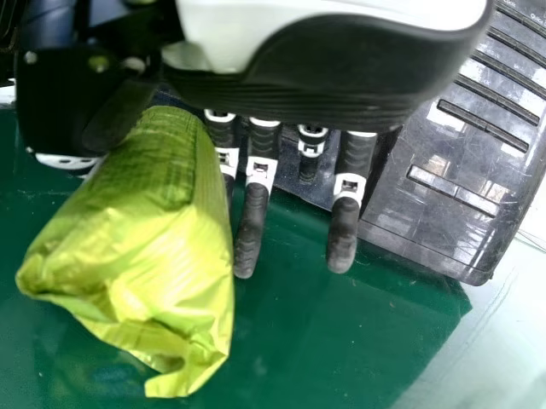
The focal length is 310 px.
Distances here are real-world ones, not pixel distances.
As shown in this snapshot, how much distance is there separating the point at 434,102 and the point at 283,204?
118mm

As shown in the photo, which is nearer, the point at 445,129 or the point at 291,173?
the point at 445,129

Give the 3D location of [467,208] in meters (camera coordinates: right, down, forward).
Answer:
(0.108, 0.014, 0.166)

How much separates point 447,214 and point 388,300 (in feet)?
0.202

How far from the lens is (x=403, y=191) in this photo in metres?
0.173

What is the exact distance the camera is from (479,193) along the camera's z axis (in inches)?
6.38

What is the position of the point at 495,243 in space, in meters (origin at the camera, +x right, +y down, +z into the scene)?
(0.132, 0.037, 0.167)

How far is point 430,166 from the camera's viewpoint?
0.545 feet

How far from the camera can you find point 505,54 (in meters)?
0.140

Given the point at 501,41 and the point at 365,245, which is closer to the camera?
the point at 501,41

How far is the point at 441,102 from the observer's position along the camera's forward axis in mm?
156

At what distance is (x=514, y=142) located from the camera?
150 millimetres

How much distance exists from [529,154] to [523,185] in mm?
19

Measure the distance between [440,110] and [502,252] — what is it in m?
0.101

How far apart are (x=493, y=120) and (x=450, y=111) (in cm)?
2.7

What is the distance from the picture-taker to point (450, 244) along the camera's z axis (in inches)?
6.80

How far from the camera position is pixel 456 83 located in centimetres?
15.2

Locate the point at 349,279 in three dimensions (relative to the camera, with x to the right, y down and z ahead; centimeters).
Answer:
(3.6, 5.3, 16.6)

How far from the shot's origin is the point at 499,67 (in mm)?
143

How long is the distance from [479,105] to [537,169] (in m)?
0.057
